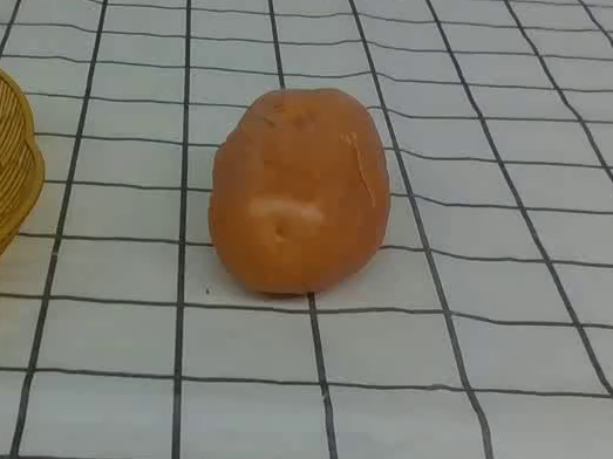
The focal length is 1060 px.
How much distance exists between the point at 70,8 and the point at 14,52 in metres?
0.07

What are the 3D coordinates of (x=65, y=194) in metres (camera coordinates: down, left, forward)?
(-0.014, 0.098, 0.425)

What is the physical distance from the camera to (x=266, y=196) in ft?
1.16

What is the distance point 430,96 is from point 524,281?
16.1 cm

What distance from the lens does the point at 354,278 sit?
1.311 feet

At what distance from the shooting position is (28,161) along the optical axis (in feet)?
1.24

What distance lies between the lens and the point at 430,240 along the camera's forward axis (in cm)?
42.8

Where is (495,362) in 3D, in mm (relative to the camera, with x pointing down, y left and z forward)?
(45, -63, 367)

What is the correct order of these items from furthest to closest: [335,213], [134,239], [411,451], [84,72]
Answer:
[84,72], [134,239], [335,213], [411,451]

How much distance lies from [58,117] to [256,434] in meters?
0.22

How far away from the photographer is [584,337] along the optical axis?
386mm

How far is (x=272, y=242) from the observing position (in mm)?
353

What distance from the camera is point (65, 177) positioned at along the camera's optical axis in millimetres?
436

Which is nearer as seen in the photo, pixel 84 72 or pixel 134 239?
pixel 134 239

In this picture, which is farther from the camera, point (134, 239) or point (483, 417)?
point (134, 239)

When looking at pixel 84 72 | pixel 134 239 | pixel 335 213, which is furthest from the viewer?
pixel 84 72

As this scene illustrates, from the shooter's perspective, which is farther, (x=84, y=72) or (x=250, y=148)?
(x=84, y=72)

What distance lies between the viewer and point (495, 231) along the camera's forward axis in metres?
0.44

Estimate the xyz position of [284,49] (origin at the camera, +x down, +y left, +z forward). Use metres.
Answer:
(-0.096, 0.012, 0.576)

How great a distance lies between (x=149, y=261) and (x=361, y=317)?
0.08m

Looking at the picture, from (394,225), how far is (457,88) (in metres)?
0.15

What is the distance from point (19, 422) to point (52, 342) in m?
0.04

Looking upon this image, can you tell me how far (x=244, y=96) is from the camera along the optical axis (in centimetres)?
52.2
